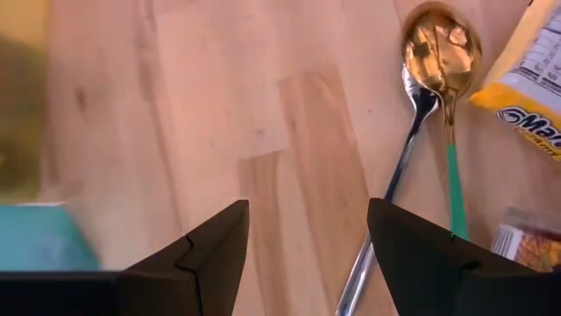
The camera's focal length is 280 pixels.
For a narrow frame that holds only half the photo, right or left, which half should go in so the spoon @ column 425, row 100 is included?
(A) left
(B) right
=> (B)
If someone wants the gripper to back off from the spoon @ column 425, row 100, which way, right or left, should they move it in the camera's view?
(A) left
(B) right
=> (A)
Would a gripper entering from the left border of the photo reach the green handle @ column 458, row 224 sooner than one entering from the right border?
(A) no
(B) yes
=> (A)
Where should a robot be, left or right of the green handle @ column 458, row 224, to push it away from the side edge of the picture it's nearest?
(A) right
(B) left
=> (A)
